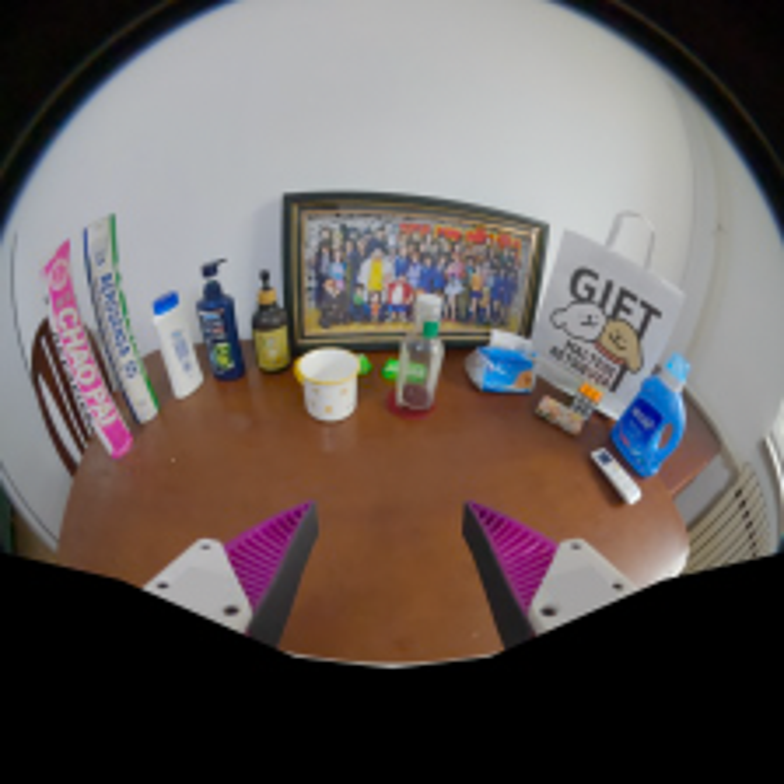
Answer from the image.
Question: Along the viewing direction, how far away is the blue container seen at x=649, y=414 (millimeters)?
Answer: about 417mm

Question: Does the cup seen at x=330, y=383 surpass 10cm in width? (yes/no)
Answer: no

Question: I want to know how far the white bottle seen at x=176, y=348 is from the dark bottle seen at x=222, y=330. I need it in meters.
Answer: about 0.096m

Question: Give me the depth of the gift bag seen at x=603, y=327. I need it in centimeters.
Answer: about 51.4cm

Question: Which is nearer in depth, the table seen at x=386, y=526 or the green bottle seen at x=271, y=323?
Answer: the table

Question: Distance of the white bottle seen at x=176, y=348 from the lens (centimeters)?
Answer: about 44.5cm

